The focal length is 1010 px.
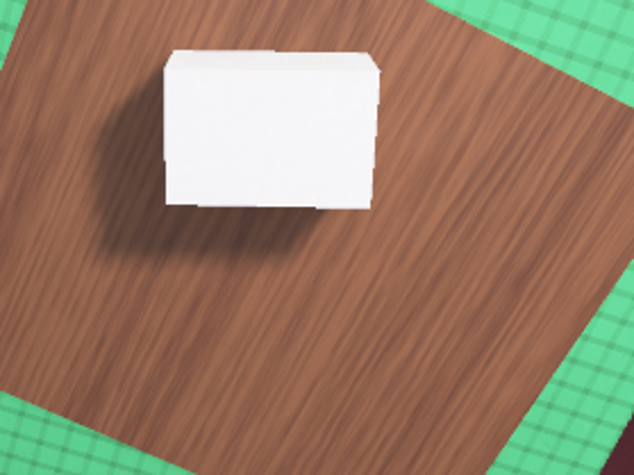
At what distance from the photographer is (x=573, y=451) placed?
0.513m

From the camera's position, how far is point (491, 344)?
1.608ft

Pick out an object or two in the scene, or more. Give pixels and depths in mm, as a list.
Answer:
- block (271,128): 401 mm

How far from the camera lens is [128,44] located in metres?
0.436

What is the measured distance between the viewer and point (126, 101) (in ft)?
1.456

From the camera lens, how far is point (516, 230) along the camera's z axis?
18.62 inches
